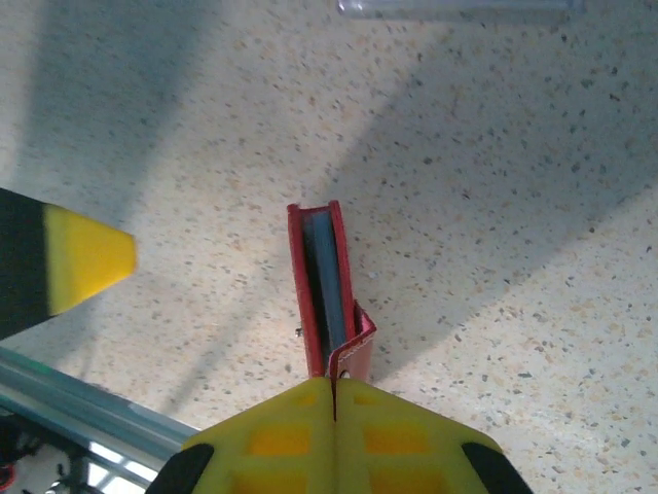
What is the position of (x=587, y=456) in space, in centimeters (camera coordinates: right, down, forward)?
(11.7, 9.4, 18.2)

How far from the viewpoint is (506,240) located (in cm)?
18.4

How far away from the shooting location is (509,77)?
17.6cm

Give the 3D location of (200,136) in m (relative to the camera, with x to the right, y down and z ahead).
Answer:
(-0.076, -0.068, 0.236)

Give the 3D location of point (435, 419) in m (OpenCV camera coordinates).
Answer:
(0.018, 0.030, 0.070)

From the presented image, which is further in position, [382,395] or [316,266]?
[316,266]

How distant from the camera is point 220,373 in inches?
9.88

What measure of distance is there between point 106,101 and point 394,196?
0.199m

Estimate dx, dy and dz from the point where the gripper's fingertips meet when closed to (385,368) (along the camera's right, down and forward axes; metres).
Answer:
(0.027, 0.027, 0.119)

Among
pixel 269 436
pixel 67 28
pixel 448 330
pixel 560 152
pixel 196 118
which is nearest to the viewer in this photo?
pixel 269 436

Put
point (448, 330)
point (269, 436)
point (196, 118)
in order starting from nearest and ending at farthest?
point (269, 436) < point (448, 330) < point (196, 118)

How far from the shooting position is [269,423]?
0.070 metres

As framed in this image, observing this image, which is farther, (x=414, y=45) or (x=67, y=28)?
(x=67, y=28)

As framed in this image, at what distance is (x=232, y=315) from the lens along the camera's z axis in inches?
9.54

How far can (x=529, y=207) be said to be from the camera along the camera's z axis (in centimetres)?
17.9

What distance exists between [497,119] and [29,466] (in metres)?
0.421

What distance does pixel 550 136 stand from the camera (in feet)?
0.566

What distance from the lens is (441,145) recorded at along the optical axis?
0.189 metres

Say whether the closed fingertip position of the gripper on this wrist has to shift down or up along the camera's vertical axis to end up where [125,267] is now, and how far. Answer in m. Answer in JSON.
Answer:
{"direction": "up", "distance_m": 0.029}

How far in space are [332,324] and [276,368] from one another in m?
0.075

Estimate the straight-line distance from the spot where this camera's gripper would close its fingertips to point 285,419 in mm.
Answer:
24

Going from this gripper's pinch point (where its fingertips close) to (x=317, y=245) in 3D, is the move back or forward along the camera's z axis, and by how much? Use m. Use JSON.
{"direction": "forward", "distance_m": 0.091}

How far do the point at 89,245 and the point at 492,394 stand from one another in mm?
185

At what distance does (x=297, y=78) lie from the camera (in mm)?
211

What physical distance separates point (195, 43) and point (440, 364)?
8.76 inches

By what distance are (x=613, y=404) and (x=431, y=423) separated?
15.7 cm

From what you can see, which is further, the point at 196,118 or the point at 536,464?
the point at 196,118
